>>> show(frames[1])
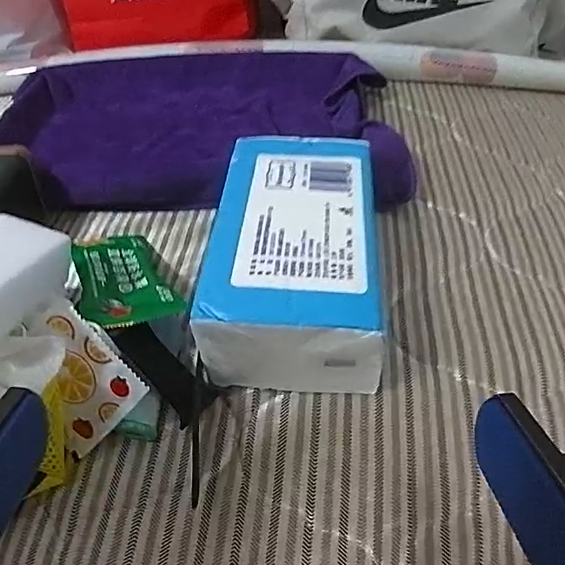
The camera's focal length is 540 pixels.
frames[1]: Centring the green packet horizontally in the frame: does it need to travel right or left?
Right.

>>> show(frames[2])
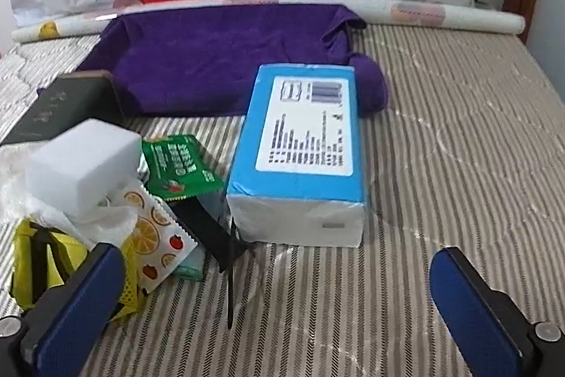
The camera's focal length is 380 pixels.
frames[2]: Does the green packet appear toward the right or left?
Left.

